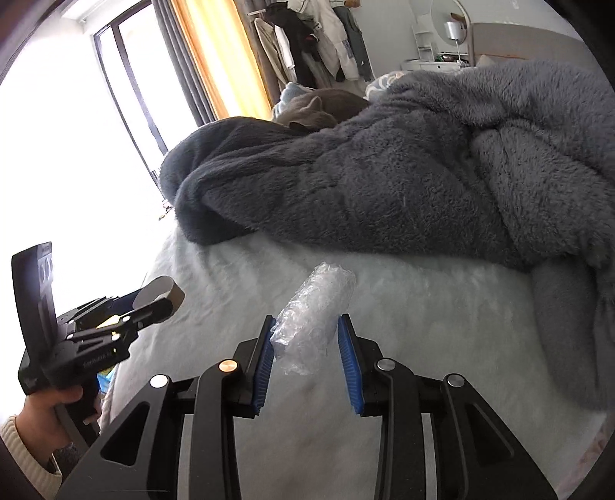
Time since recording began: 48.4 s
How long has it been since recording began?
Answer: It has been 48.4 seconds since recording began.
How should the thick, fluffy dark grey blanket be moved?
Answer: Grip a thick fold of it firmly and pull it slowly so it doesn't drag other things along.
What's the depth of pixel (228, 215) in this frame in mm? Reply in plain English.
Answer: Roughly 283 millimetres.
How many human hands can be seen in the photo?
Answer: Just one
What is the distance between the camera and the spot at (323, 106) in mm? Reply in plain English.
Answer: Roughly 423 millimetres.
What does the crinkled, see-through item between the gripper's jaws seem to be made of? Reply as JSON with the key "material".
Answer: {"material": "clear plastic"}
